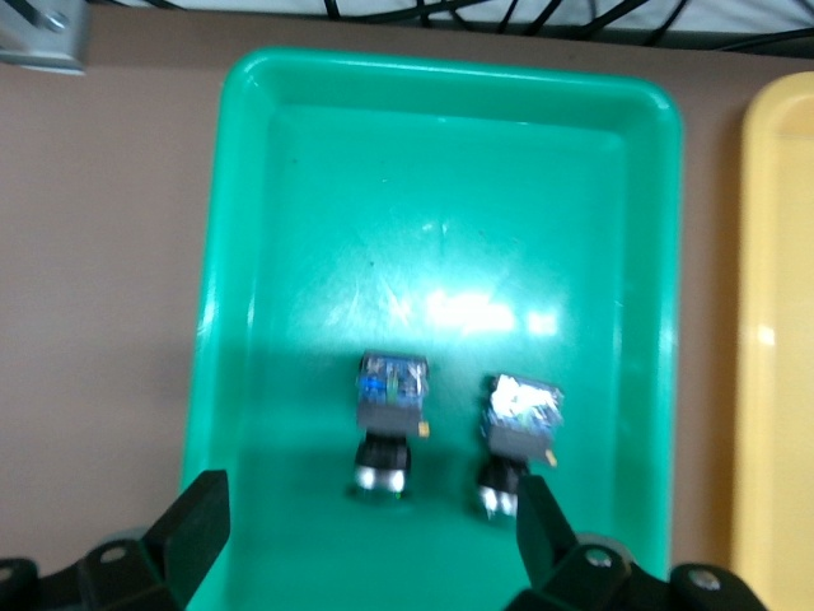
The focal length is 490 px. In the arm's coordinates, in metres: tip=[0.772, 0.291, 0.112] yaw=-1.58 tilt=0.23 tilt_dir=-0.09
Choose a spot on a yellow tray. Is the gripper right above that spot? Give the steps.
Yellow tray: at (779, 223)
Going straight down, the gripper lands at: (384, 444)
Offset right in the picture ~ 0.233 m
Offset up in the picture ~ 0.118 m
Picture right, in the arm's axes = (cos(yaw), sin(yaw)) = (cos(-1.58), sin(-1.58)) = (-0.009, -1.000)
Picture up, in the arm's axes = (-sin(yaw), cos(yaw)) = (1.000, -0.009)
Move = offset right * picture right + offset up * picture up = 0.233 * (-0.009, -1.000) + 0.118 * (1.000, -0.009) = (0.116, -0.234) m
Target = tip + move = (0.772, 0.291) + (0.116, -0.234) = (0.888, 0.057) m
Length of the move = sqrt(0.116**2 + (-0.234)**2) = 0.261 m
Lined up (within 0.02 m)? 0.261 >= 0.02, so no
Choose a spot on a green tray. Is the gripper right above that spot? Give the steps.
Green tray: at (473, 217)
Going straight down, the gripper lands at: (384, 444)
Offset right in the picture ~ 0.052 m
Offset up in the picture ~ 0.124 m
Picture right, in the arm's axes = (cos(yaw), sin(yaw)) = (cos(-1.58), sin(-1.58)) = (-0.009, -1.000)
Picture up, in the arm's axes = (-sin(yaw), cos(yaw)) = (1.000, -0.009)
Move = offset right * picture right + offset up * picture up = 0.052 * (-0.009, -1.000) + 0.124 * (1.000, -0.009) = (0.124, -0.053) m
Target = tip + move = (0.772, 0.291) + (0.124, -0.053) = (0.896, 0.238) m
Length of the move = sqrt(0.124**2 + (-0.053)**2) = 0.135 m
Lined up (within 0.02 m)? 0.135 >= 0.02, so no
